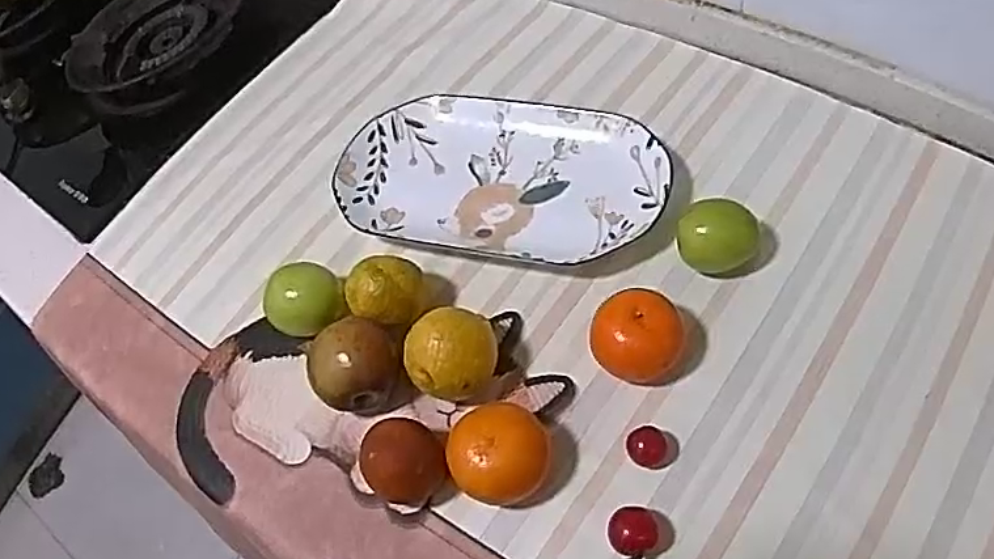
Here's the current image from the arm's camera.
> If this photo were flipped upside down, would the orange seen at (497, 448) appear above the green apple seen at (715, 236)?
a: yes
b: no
a: yes
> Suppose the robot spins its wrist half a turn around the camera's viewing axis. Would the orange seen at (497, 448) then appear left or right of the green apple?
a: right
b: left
a: right
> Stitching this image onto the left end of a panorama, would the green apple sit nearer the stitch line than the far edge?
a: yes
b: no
a: yes
